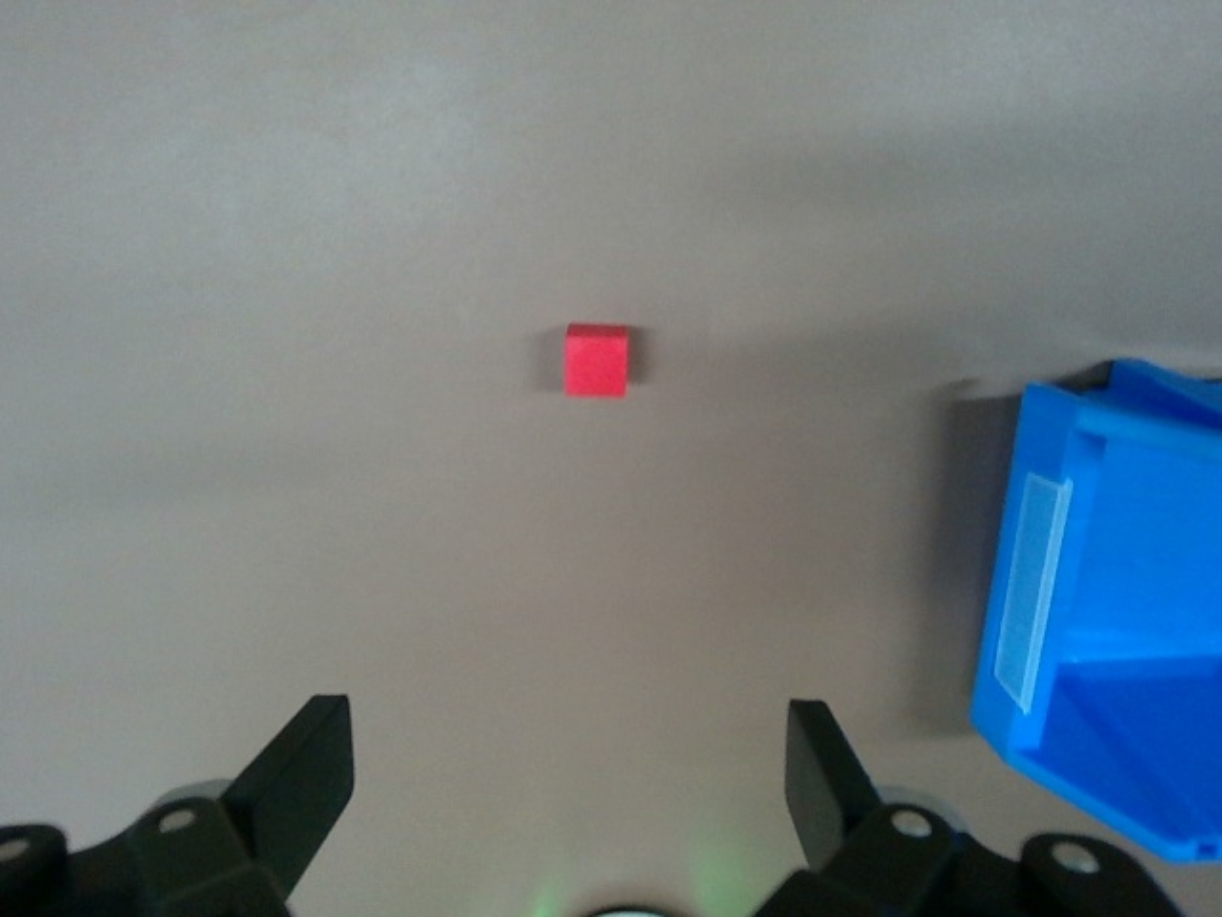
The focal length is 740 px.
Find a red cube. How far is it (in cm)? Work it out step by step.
Position in the image: (596, 348)
Opposite edges: (596, 325), (596, 396)
Apparent size = 396 − 325 = 71 px
Real size ≈ 3.9 cm
Distance from the camera = focal length × real size / apparent size = 740 × 3.9 / 71 = 40.6 cm
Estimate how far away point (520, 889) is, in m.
0.604
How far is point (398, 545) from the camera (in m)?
0.483
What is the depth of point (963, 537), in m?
0.472
